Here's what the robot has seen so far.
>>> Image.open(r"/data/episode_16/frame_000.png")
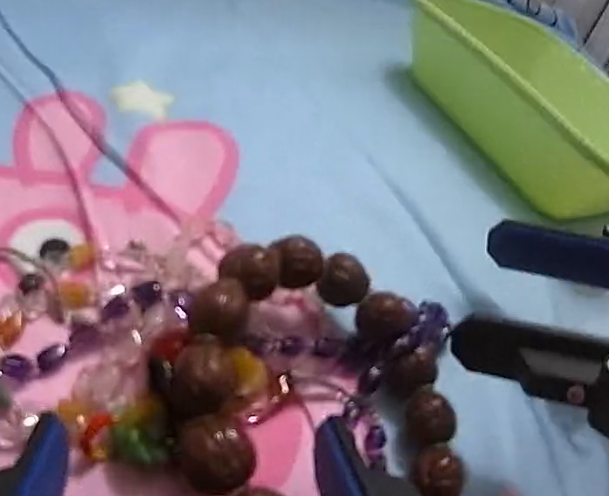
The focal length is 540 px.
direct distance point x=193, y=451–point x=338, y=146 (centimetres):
16
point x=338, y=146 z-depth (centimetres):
24
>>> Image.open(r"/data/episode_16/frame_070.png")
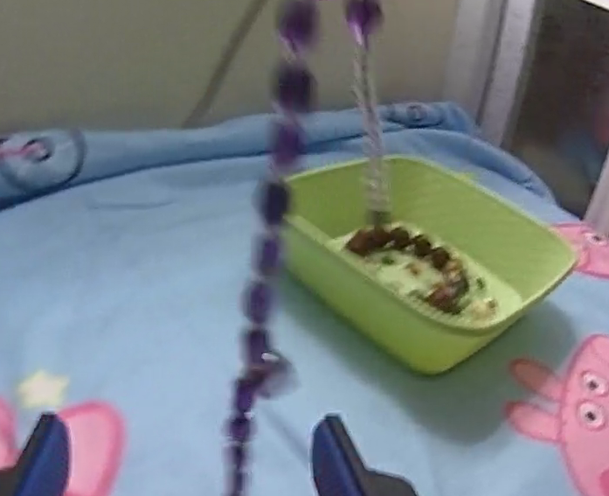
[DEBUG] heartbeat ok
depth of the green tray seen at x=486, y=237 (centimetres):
40
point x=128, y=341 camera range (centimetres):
28
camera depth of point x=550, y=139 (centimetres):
68
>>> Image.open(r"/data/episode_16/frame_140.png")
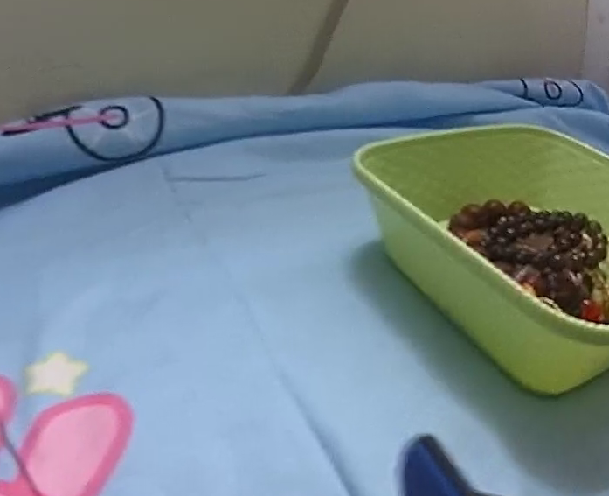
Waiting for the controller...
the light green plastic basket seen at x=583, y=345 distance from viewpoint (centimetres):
17
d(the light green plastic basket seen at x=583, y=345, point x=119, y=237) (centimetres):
25
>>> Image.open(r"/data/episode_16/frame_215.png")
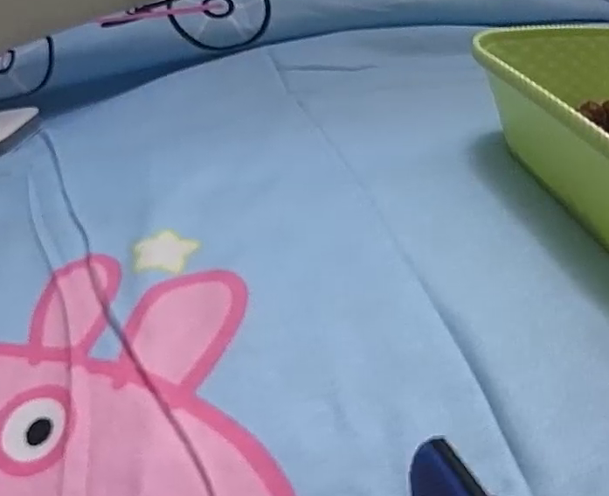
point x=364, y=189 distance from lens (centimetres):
24
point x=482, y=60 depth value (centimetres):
23
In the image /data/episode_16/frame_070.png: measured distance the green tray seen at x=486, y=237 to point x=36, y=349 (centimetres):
32
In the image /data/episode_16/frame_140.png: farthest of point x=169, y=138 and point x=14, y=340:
point x=169, y=138
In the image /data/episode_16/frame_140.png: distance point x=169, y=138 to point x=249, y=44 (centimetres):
11
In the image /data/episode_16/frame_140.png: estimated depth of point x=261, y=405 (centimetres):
20
